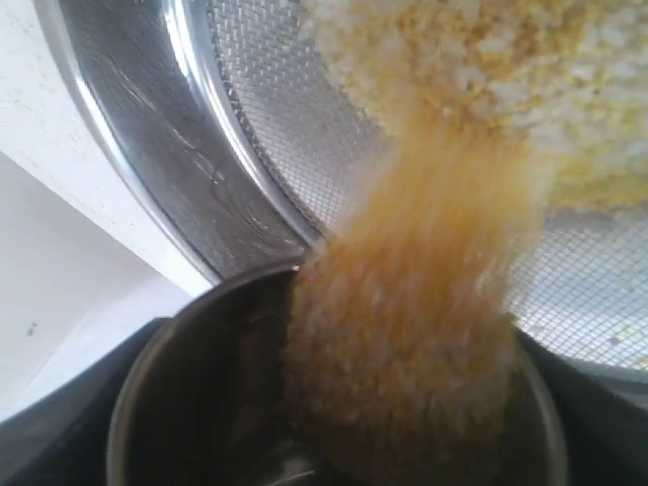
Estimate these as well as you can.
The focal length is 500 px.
Prompt: Depth reading at the small steel cup at column 153, row 396?
A. 8.8 cm
B. 13.3 cm
C. 3.8 cm
D. 5.8 cm
Response: A

Prompt: How far does the camera sit from the surface at column 373, row 349?
A. 72.9 cm
B. 18.7 cm
C. 36.9 cm
D. 9.4 cm
Response: D

Prompt: Farther one, the surface at column 601, row 457 or the surface at column 98, row 275?
A. the surface at column 98, row 275
B. the surface at column 601, row 457
Response: A

